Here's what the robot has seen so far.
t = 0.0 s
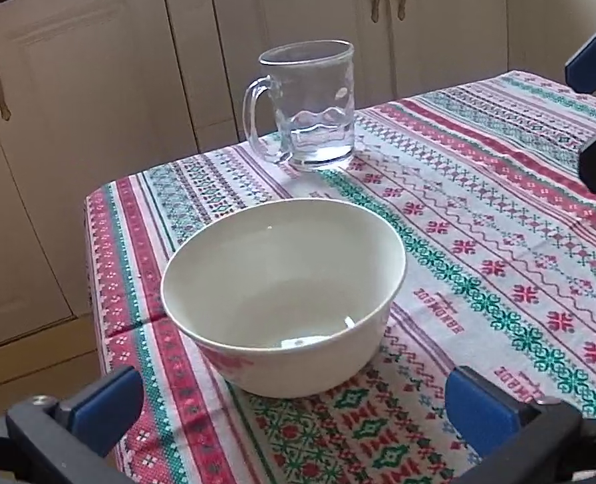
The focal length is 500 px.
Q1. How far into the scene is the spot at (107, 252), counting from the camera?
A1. about 0.350 m

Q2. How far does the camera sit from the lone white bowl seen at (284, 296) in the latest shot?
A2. about 0.263 m

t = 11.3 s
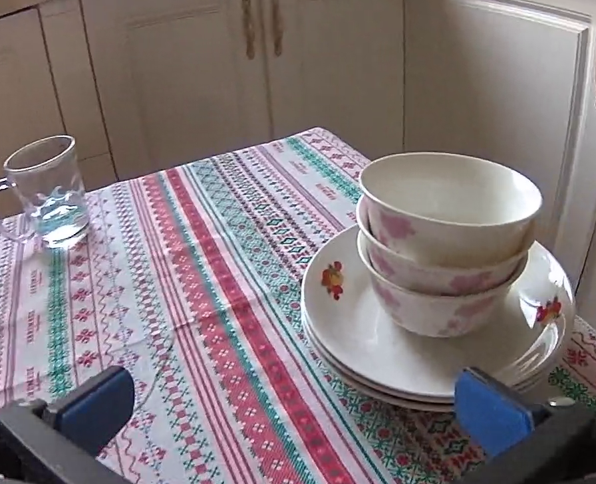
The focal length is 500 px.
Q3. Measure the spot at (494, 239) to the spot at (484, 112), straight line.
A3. about 0.856 m

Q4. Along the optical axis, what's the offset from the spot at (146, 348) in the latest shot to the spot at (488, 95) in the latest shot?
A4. about 0.617 m

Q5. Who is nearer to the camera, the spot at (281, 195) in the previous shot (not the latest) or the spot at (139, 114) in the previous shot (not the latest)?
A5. the spot at (281, 195) in the previous shot (not the latest)

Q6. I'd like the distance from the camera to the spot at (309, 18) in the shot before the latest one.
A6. about 0.929 m

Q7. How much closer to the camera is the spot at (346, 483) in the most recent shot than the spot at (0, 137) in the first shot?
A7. 0.535 m

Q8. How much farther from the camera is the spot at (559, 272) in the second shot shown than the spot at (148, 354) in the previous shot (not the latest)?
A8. 0.050 m

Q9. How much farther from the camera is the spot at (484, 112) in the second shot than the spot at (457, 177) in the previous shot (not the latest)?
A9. 0.619 m

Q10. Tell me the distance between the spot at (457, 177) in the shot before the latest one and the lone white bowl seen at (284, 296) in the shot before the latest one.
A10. about 0.189 m

